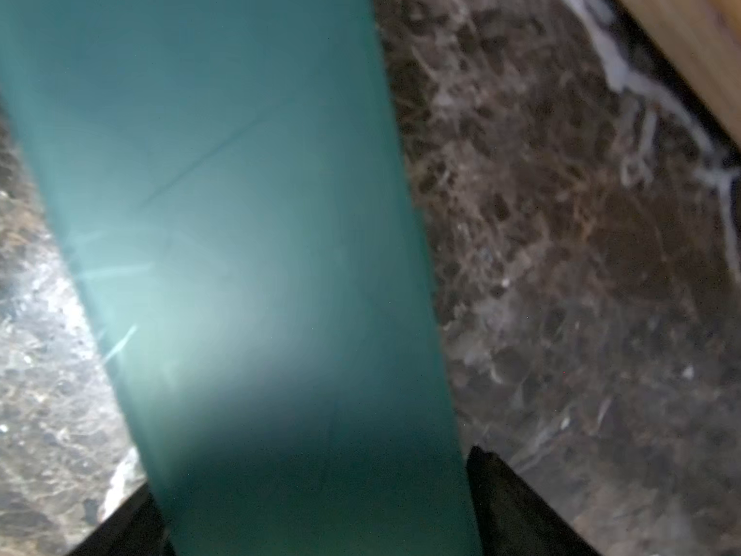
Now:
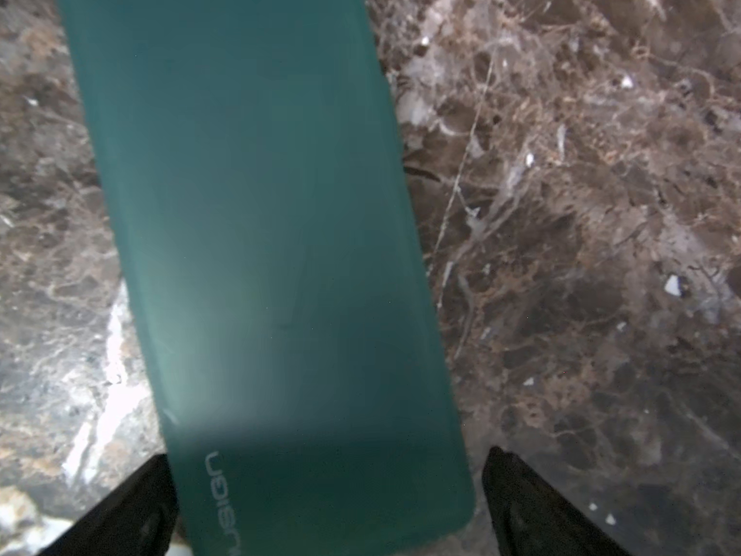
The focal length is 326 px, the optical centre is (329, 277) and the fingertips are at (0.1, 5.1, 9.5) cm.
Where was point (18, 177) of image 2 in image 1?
[46, 320]
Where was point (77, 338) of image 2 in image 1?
[79, 484]
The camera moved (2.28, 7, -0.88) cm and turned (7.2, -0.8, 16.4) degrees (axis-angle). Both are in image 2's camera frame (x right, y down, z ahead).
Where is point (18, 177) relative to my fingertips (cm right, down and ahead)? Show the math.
Same point in image 1: (46, 320)
Lens distortion: small
With the camera's turn undone = (46, 320) rotated by (-7.2, 0.8, -16.4) degrees = (73, 442)
Parallax in y = 442 - 177 = 265 px
Pixels from centre = 442 - 277 = 165 px
Depth = (focal length * move down - pixels from centre * move ahead) / parallax = (326 * 7 - 165 * (-0.88)) / 265 = (2282 - (-145.2)) / 265 = 2427.2 / 265 = 9.2 cm
Right of the camera: about -8.8 cm
Down from the camera: about -2.6 cm
Offset = (right, down, depth) - fingertips = (-8.8, -2.6, 9.2) - (0.1, 5.1, 9.5) = (-8.9, -7.7, -0.3) cm
Is that point where the fingertips would close? no
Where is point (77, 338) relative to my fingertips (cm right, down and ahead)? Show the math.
Same point in image 1: (79, 484)
Lens distortion: small
With the camera's turn undone = (79, 484) rotated by (-7.2, 0.8, -16.4) degrees = (140, 615)
Parallax in y = 615 - 338 = 277 px
Pixels from centre = 615 - 277 = 338 px
Depth = (focal length * move down - pixels from centre * move ahead) / parallax = (326 * 7 - 338 * (-0.88)) / 277 = (2282 - (-297.44)) / 277 = 2579.44 / 277 = 9.3 cm
Right of the camera = (x - centre x) * depth / focal length = (77 - 329) * 9.3 / 326 = -7.2 cm
Down from the camera = (y - centre y) * depth / focal length = (338 - 277) * 9.3 / 326 = 1.7 cm
Offset = (right, down, depth) - fingertips = (-7.2, 1.7, 9.3) - (0.1, 5.1, 9.5) = (-7.3, -3.4, -0.2) cm
Is that point where the fingertips would close? no
